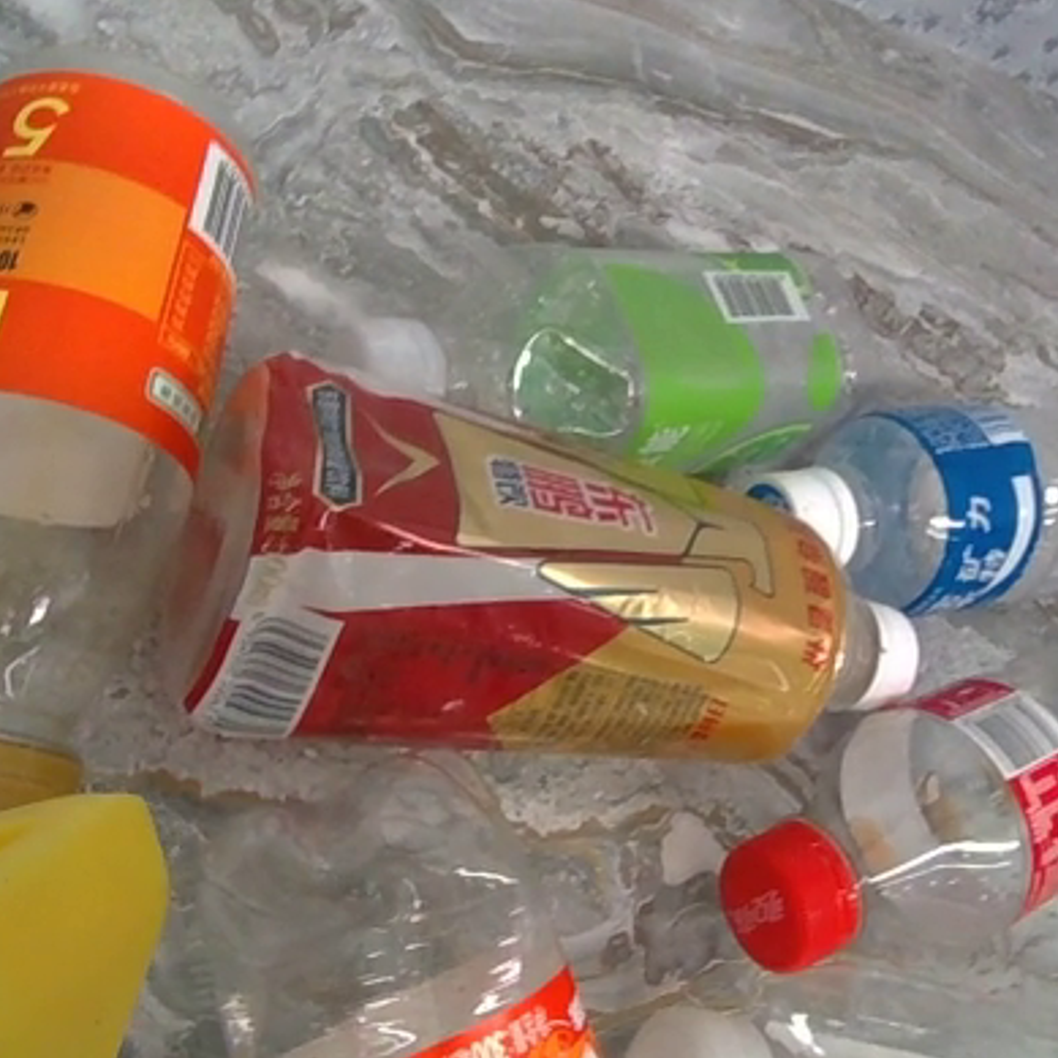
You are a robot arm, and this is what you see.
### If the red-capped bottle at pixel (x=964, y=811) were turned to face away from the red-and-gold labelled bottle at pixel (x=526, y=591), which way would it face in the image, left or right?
right

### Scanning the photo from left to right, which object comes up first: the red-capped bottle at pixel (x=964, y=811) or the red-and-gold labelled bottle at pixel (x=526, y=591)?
the red-and-gold labelled bottle

